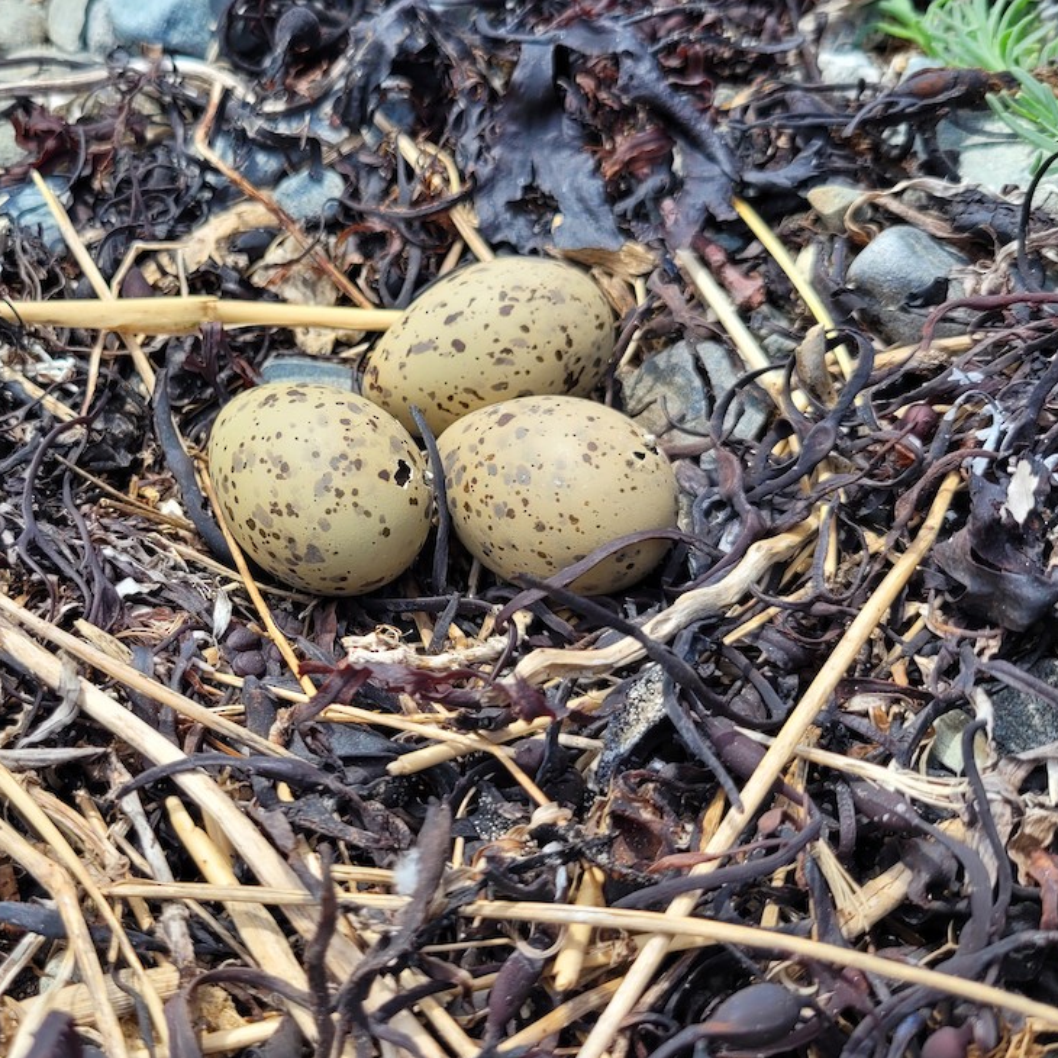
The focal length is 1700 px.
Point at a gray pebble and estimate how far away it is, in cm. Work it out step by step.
Location: (689, 392)
Edges: (625, 389), (760, 402)
Apparent span = √((760 - 625)² + (402 - 389)²) = 136 px
True span ≈ 3.7 cm
Distance = focal length × true span / apparent span = 1700 × 3.7 / 136 = 46.2 cm
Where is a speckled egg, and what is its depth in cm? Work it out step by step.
Location: (493, 341)
Edges: (363, 381), (610, 305)
Apparent span = √((610 - 363)² + (381 - 305)²) = 258 px
True span ≈ 6.9 cm
Distance = focal length × true span / apparent span = 1700 × 6.9 / 258 = 45.5 cm
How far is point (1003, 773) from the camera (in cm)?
36.2
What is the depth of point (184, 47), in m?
0.558
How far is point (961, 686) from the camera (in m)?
0.371
